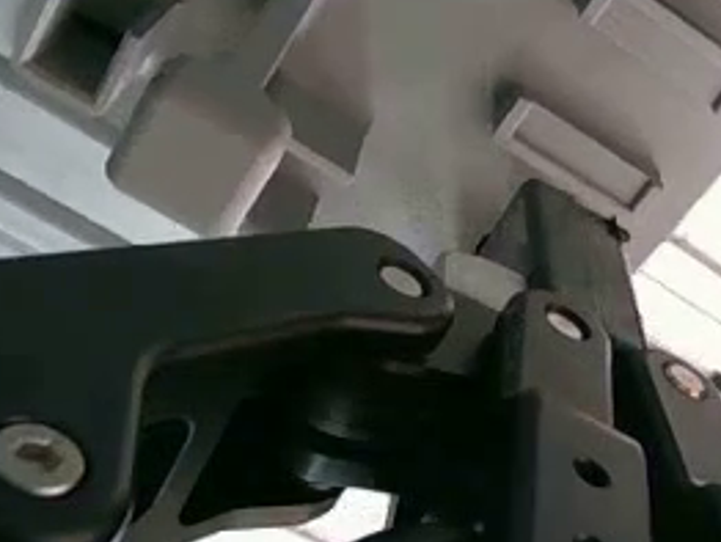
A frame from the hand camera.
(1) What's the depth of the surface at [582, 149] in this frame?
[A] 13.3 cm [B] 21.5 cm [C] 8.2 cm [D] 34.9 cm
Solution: D
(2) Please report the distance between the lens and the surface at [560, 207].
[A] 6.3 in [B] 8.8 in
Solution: A
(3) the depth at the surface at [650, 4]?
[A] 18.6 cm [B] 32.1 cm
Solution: B
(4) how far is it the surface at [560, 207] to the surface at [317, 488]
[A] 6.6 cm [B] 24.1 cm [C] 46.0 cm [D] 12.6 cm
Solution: A
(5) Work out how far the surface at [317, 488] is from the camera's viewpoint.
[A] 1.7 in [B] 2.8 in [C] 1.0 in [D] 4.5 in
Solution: D
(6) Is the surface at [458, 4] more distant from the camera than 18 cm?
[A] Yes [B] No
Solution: A
